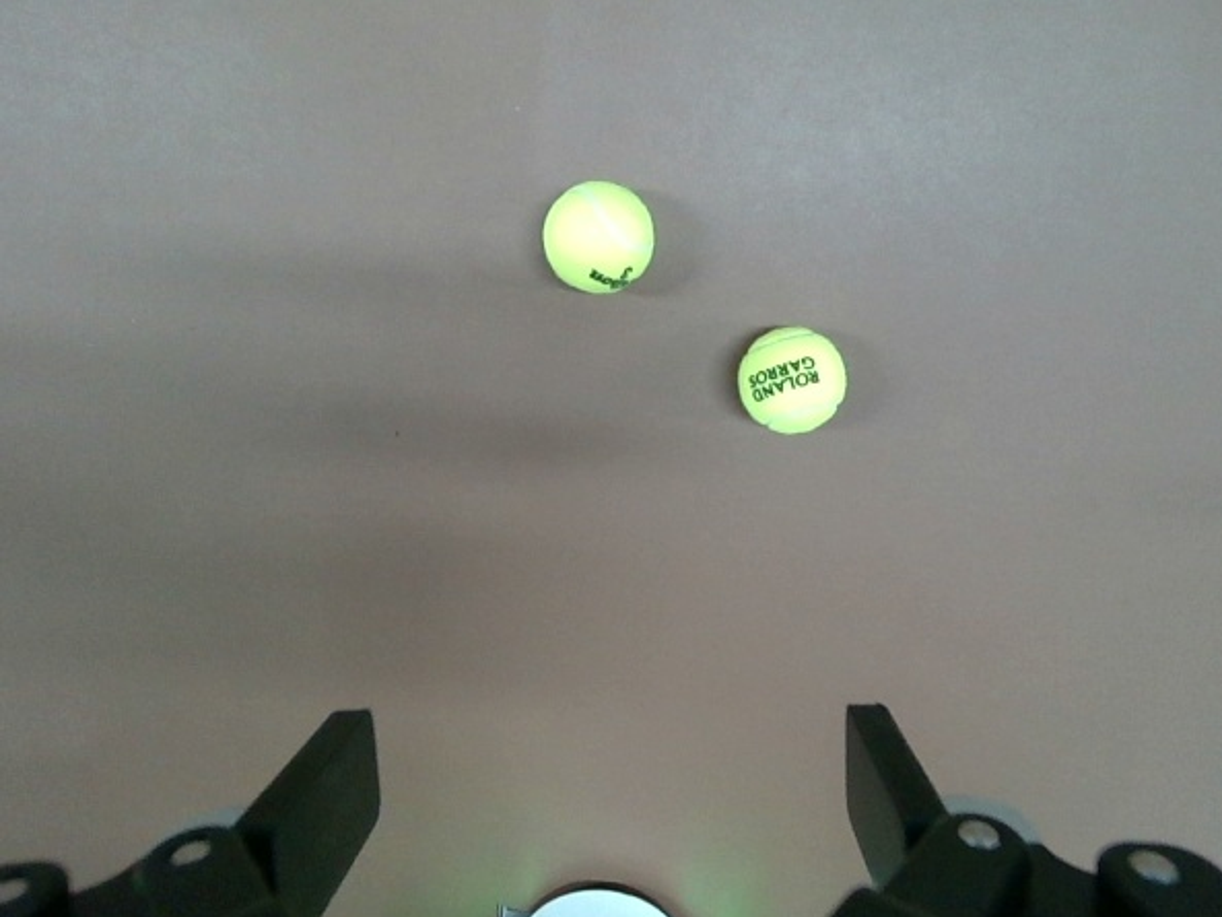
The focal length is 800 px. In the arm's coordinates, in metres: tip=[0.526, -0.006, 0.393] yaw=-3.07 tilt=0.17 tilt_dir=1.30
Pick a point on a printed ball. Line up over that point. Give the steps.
Printed ball: pixel (790, 380)
Where the gripper would land: (674, 359)
Offset right in the image ≈ 0.073 m
Offset up in the image ≈ -0.001 m
Image right, in the arm's axes = (cos(yaw), sin(yaw)) = (cos(-3.07), sin(-3.07)) = (-0.997, -0.072)
Image up, in the arm's axes = (-sin(yaw), cos(yaw)) = (0.072, -0.997)
Move = offset right × image right + offset up × image up = 0.073 × (-0.997, -0.072) + (-0.001) × (0.072, -0.997) = (-0.073, -0.004) m
New position = tip + move = (0.526, -0.006) + (-0.073, -0.004) = (0.453, -0.010) m
Distance to move = √((-0.073)² + (-0.004)²) = 0.073 m
Already lined up (within 0.02 m)? 0.073 ≥ 0.02, so no
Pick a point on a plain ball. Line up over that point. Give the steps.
Plain ball: pixel (598, 235)
Where the gripper would land: (674, 359)
Offset right in the image ≈ -0.041 m
Offset up in the image ≈ 0.085 m
Image right, in the arm's axes = (cos(yaw), sin(yaw)) = (cos(-3.07), sin(-3.07)) = (-0.997, -0.072)
Image up, in the arm's axes = (-sin(yaw), cos(yaw)) = (0.072, -0.997)
Move = offset right × image right + offset up × image up = -0.041 × (-0.997, -0.072) + 0.085 × (0.072, -0.997) = (0.047, -0.082) m
New position = tip + move = (0.526, -0.006) + (0.047, -0.082) = (0.573, -0.088) m
Distance to move = √(0.047² + (-0.082)²) = 0.095 m
Already lined up (within 0.02 m)? 0.095 ≥ 0.02, so no
